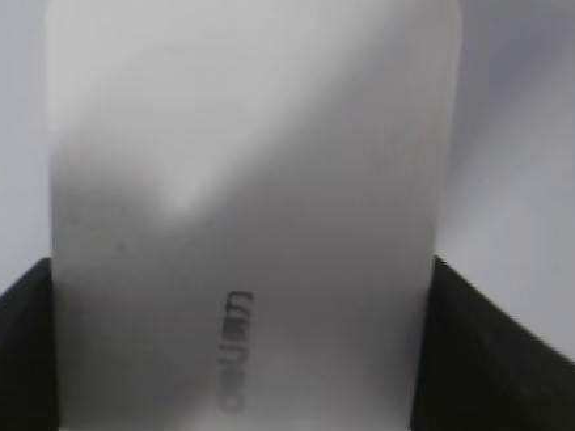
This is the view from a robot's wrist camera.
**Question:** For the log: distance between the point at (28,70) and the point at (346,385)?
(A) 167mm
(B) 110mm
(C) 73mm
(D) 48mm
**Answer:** (A)

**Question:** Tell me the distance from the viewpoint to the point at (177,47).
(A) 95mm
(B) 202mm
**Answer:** (A)

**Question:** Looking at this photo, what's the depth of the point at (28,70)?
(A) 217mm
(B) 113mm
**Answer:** (A)

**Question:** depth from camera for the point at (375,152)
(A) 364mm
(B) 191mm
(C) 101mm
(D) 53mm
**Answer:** (C)

